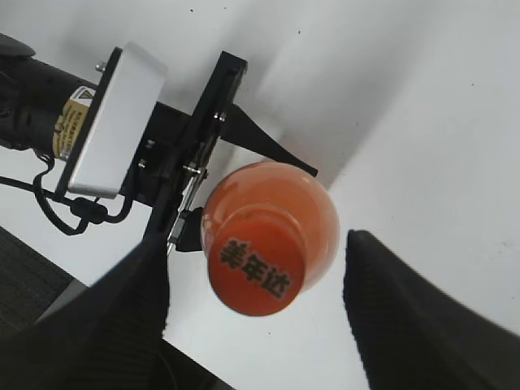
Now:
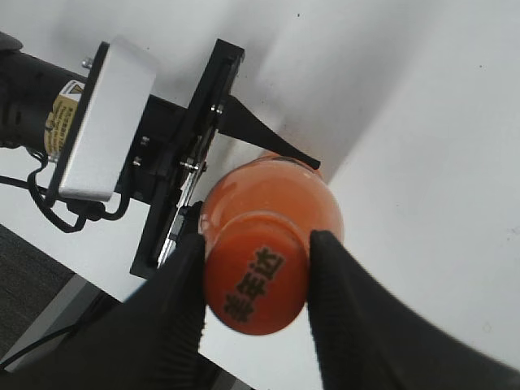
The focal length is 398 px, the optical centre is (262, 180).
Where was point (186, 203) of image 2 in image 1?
[187, 207]
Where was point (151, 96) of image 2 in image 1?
[158, 102]
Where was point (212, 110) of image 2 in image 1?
[215, 117]
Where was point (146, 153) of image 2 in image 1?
[151, 156]
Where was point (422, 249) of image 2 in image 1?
[416, 260]
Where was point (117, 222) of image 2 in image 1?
[118, 226]
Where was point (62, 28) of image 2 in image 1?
[71, 39]
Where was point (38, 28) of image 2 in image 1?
[48, 38]
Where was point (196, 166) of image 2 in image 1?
[198, 170]
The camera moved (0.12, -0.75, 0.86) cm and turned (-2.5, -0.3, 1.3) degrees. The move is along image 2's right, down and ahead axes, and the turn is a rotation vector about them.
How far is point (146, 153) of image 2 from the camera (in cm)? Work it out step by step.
In image 1: (151, 156)
Lens distortion: small
Corrected for the turn = (151, 156) rotated by (2.5, 0.3, -1.3) degrees = (152, 141)
Shift in y = 141 − 153 = -12 px
Pixels from centre = 141 − 180 = -39 px
Depth = (focal length × move down − pixels from centre × move ahead) ÷ shift = (398 × (-0.75) − (-39) × 0.86) ÷ (-12) = (-298.5 − (-33.54)) ÷ (-12) = -264.96 ÷ (-12) = 22.1 cm
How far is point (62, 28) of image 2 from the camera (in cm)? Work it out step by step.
In image 1: (71, 39)
Lens distortion: small
Corrected for the turn = (71, 39) rotated by (2.5, 0.3, -1.3) degrees = (67, 24)
Shift in x = 67 − 62 = 5 px, too small to triangulate
Estimated depth ≈ 35.4 cm
